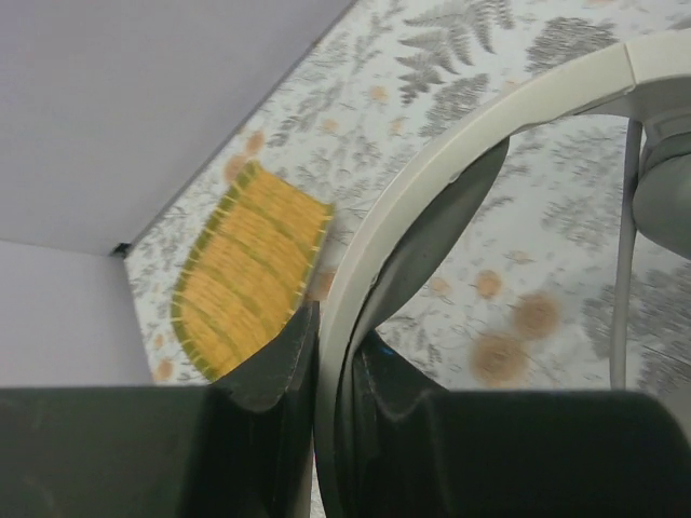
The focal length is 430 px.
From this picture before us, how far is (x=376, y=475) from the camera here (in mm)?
60

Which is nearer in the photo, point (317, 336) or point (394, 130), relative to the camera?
point (317, 336)

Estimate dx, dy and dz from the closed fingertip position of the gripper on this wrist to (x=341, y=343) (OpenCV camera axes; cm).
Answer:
(0.2, 0.2, -4.7)

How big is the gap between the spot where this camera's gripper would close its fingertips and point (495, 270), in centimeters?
20.2

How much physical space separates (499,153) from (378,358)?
54mm

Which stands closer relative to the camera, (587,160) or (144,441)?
(144,441)

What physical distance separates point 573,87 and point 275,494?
0.096 m

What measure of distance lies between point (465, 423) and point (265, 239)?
0.411 metres

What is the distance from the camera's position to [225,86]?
0.486m

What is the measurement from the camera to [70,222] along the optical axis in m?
0.560

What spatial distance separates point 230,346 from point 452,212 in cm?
37.5

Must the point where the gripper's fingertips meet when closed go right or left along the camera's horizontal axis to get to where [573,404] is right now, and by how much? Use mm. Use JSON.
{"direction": "right", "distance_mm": 20}

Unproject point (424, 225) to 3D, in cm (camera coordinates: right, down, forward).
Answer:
(2.1, -0.9, 10.0)

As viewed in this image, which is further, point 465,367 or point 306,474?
point 465,367

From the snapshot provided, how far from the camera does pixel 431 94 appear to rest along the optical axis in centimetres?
36.7

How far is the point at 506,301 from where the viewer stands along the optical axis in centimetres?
30.4

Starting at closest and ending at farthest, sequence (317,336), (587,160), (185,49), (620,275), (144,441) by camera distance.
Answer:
(144,441), (317,336), (620,275), (587,160), (185,49)

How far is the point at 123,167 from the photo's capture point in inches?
20.57

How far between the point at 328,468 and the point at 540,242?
0.818ft

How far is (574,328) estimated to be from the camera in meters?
0.277

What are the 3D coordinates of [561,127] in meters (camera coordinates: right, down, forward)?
(0.162, -0.097, 0.302)

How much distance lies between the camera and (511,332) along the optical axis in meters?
0.299

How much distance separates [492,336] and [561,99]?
9.55 inches

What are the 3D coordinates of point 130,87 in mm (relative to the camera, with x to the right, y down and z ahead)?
(-219, -185, 443)

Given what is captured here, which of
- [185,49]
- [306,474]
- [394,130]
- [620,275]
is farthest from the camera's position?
[185,49]

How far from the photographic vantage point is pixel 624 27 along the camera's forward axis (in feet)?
0.948

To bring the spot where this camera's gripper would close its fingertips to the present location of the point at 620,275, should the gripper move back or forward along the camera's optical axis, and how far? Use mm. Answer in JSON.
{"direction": "forward", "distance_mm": 112}
